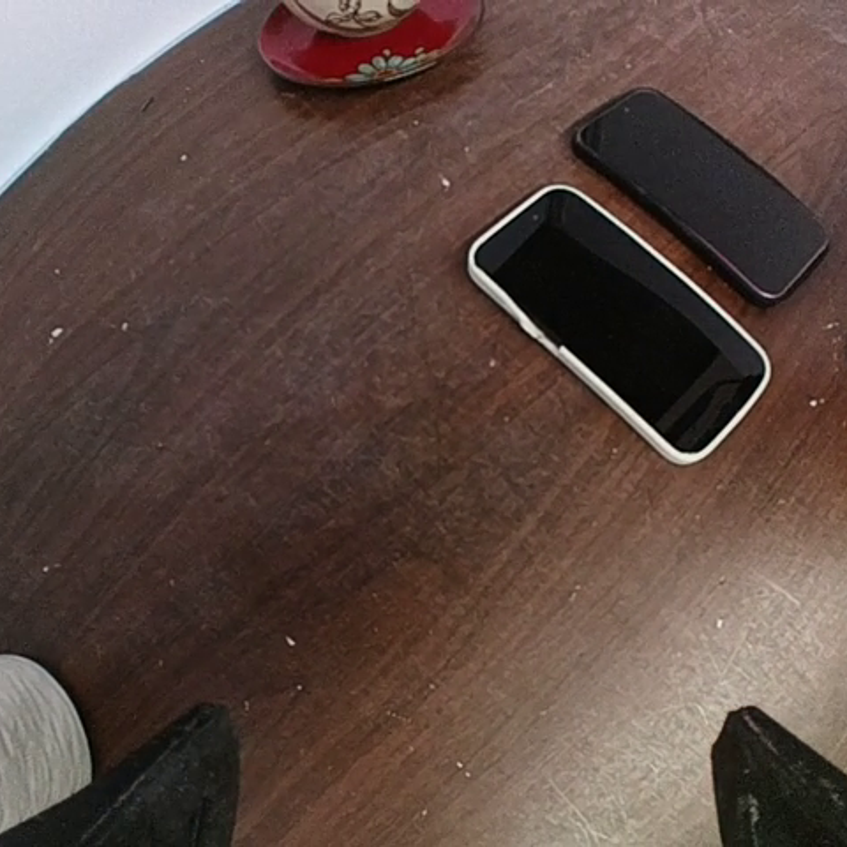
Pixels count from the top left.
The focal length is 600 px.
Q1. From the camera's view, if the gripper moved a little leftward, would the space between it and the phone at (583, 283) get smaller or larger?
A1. larger

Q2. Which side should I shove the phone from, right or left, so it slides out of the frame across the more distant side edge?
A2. right

